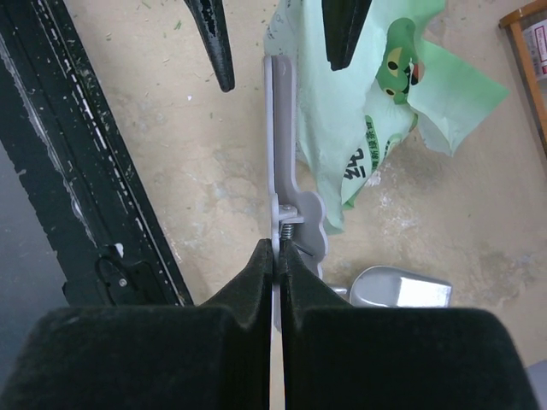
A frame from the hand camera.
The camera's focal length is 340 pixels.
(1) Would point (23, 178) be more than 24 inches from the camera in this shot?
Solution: No
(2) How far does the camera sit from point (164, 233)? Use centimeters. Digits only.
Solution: 43.3
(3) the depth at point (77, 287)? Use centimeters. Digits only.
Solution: 42.0
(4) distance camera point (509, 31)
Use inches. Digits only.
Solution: 17.0
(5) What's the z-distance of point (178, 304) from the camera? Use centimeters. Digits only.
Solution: 44.0
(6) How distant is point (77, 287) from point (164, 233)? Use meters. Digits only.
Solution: 0.127
